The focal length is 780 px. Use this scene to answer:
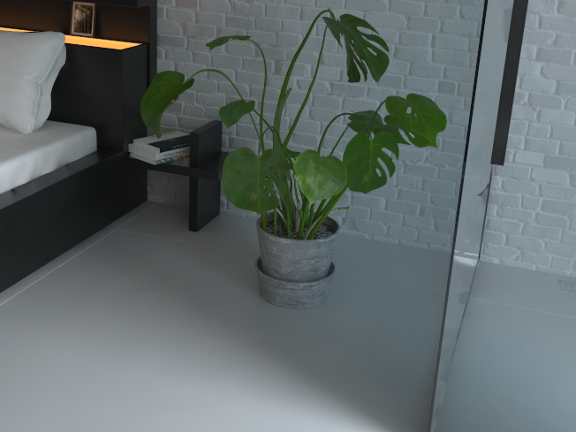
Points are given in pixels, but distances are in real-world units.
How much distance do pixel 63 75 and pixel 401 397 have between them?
6.63 feet

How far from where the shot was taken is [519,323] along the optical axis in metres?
1.90

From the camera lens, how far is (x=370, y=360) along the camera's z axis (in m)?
2.53

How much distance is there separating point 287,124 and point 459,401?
173cm

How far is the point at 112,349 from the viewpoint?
2514mm

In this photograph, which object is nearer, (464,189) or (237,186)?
(464,189)

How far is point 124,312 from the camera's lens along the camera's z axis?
274cm

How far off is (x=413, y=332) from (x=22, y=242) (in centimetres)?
143

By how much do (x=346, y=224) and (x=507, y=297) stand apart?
1.65 m

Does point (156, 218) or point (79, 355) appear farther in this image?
point (156, 218)

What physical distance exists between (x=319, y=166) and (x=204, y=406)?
0.76 metres

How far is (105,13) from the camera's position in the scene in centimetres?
346

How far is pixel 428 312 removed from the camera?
2.86 m

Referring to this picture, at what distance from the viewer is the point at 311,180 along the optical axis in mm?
2177

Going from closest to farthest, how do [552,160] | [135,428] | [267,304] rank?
[552,160]
[135,428]
[267,304]

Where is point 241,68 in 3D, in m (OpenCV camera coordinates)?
(-0.20, -0.65, 3.42)

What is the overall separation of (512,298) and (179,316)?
126 cm

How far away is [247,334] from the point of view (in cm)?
265

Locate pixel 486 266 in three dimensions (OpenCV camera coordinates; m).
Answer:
(0.48, 0.12, 1.87)

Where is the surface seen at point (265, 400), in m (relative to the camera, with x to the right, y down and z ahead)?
(-0.06, 0.54, 2.29)

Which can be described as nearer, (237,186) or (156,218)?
(237,186)

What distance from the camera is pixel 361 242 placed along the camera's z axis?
3.45 m

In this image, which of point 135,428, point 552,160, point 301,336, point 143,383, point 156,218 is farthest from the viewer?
point 156,218
